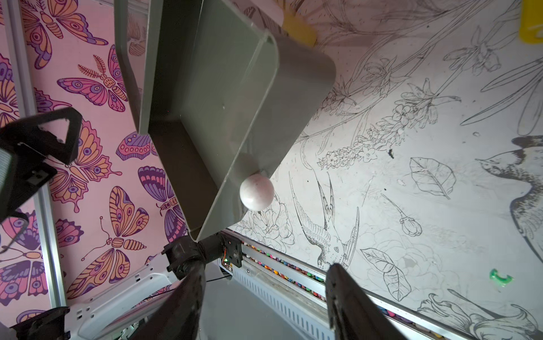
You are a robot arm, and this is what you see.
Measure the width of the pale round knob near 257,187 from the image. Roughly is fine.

The pale round knob near 257,187: about 3cm.

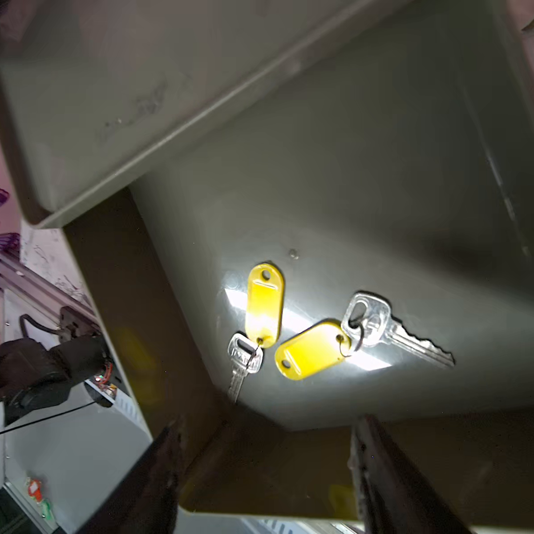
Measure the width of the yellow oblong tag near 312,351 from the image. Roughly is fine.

The yellow oblong tag near 312,351: about 2cm.

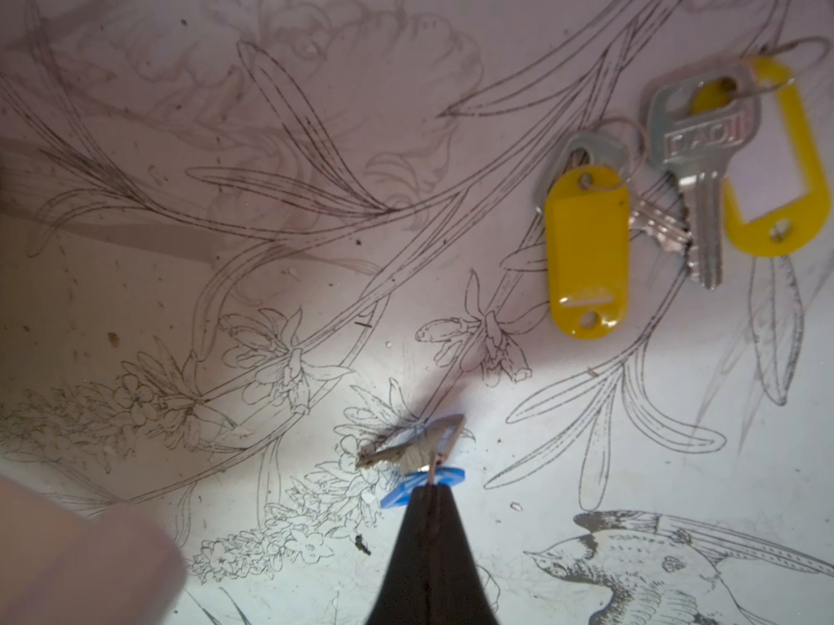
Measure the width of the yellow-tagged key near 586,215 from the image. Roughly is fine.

The yellow-tagged key near 586,215: about 2cm.

